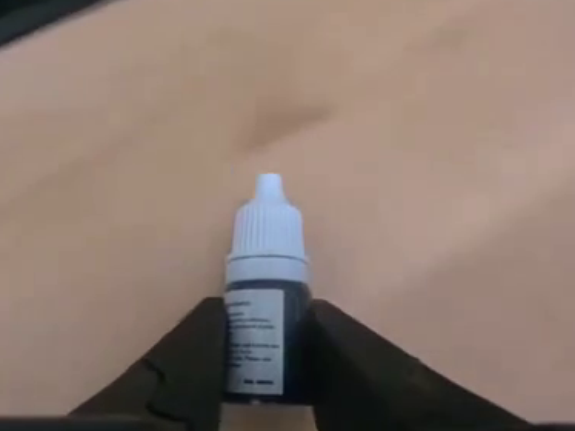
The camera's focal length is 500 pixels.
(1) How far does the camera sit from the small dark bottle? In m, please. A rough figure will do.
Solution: 0.09 m
